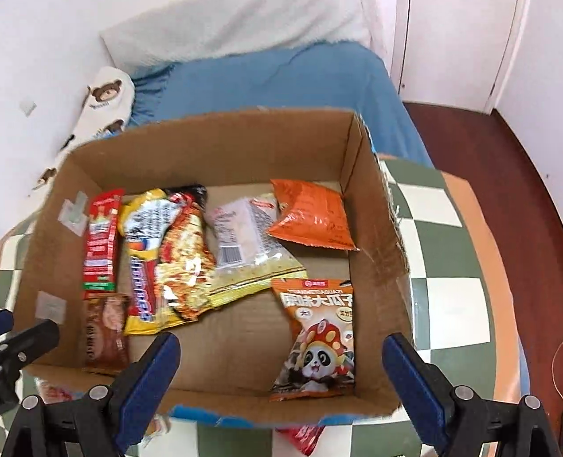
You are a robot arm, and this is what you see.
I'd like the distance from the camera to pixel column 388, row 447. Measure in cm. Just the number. 18.8
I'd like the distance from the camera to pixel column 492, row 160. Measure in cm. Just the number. 137.4
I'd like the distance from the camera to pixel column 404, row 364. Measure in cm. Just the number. 8.0
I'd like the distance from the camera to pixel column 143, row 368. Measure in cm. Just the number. 7.3
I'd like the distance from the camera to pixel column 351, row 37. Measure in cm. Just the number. 111.3
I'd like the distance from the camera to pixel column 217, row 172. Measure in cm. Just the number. 32.7
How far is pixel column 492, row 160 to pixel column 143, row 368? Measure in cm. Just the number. 202.0
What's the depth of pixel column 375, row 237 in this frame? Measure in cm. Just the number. 22.5
